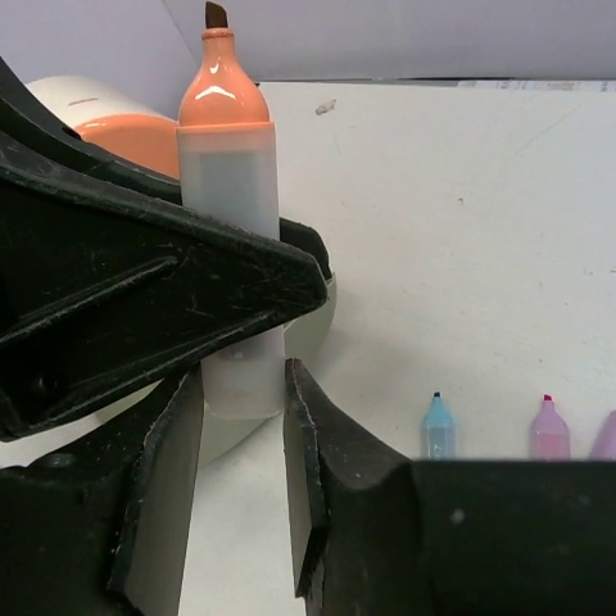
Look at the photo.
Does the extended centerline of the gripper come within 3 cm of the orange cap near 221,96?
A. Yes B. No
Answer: B.
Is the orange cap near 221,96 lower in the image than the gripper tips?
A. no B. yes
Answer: A.
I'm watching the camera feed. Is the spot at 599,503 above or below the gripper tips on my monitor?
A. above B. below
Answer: B.
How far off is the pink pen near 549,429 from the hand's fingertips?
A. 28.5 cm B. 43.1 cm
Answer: A.
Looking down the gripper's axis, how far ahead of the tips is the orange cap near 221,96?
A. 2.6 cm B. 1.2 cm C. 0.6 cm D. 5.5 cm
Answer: A.
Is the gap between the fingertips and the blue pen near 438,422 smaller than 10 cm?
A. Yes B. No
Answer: B.
